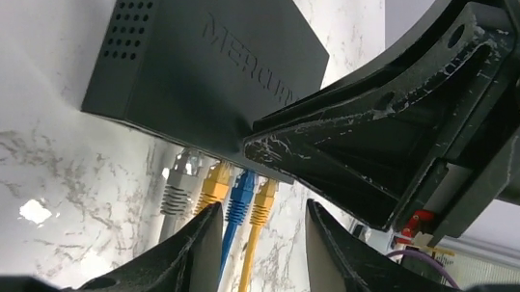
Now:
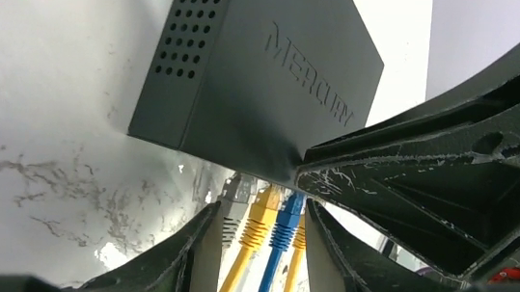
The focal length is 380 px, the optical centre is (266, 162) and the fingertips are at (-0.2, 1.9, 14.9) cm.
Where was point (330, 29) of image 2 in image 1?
[267, 20]
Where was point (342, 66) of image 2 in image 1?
[282, 54]
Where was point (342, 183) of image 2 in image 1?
[281, 150]
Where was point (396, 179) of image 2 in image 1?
[323, 143]
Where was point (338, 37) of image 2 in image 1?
[276, 27]
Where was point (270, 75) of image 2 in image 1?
[209, 60]
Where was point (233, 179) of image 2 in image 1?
[183, 154]
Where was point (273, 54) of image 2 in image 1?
[210, 41]
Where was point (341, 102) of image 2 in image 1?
[285, 88]
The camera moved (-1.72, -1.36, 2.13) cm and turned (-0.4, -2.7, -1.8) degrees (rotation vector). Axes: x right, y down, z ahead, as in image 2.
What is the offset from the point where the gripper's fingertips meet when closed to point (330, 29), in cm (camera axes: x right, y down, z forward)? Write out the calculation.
Match in image 1: (267, 20)
Lens distortion: small
With the camera's turn undone = (267, 20) rotated by (0.4, 2.7, 1.8) degrees = (289, 17)
Disparity in x = 289 − 330 = -41 px
Pixels from centre = 289 − 266 = 23 px
Depth = (focal length × move right − pixels from centre × move ahead) ÷ disparity = (380 × (-1.72) − 23 × 2.13) ÷ (-41) = (-653.6 − 48.99) ÷ (-41) = -702.59 ÷ (-41) = 17.1 cm
Right of the camera = (x − centre x) × depth ÷ focal length = (330 − 266) × 17.1 ÷ 380 = 2.9 cm
Down from the camera = (y − centre y) × depth ÷ focal length = (29 − 162) × 17.1 ÷ 380 = -6.0 cm
Offset = (right, down, depth) − fingertips = (2.9, -6.0, 17.1) − (-0.2, 1.9, 14.9) = (3.1, -7.9, 2.2) cm
Between the fingers? no
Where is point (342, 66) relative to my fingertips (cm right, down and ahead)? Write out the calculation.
Match in image 1: (282, 54)
Lens distortion: small
With the camera's turn undone = (282, 54) rotated by (0.4, 2.7, 1.8) degrees = (303, 52)
Disparity in x = 303 − 342 = -39 px
Pixels from centre = 303 − 266 = 37 px
Depth = (focal length × move right − pixels from centre × move ahead) ÷ disparity = (380 × (-1.72) − 37 × 2.13) ÷ (-39) = (-653.6 − 78.81) ÷ (-39) = -732.41 ÷ (-39) = 18.8 cm
Right of the camera = (x − centre x) × depth ÷ focal length = (342 − 266) × 18.8 ÷ 380 = 3.8 cm
Down from the camera = (y − centre y) × depth ÷ focal length = (66 − 162) × 18.8 ÷ 380 = -4.7 cm
Offset = (right, down, depth) − fingertips = (3.8, -4.7, 18.8) − (-0.2, 1.9, 14.9) = (4.0, -6.6, 3.9) cm
Between the fingers? no
